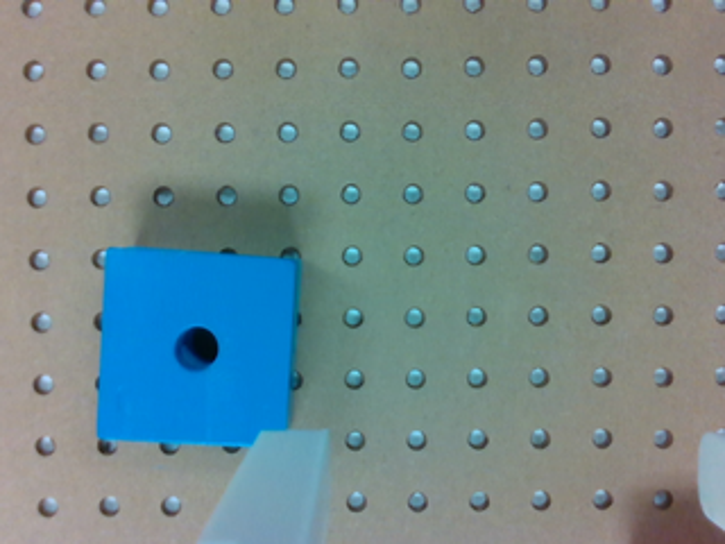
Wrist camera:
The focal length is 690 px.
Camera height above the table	28.6 cm
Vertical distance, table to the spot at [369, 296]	0.0 cm
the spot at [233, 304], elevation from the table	2.9 cm
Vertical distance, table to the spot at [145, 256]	2.8 cm
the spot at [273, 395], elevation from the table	2.9 cm
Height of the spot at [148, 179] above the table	0.0 cm
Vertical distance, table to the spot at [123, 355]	2.8 cm
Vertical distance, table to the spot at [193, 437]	2.9 cm
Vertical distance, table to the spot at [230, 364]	2.9 cm
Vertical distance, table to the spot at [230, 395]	2.9 cm
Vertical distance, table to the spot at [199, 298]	2.8 cm
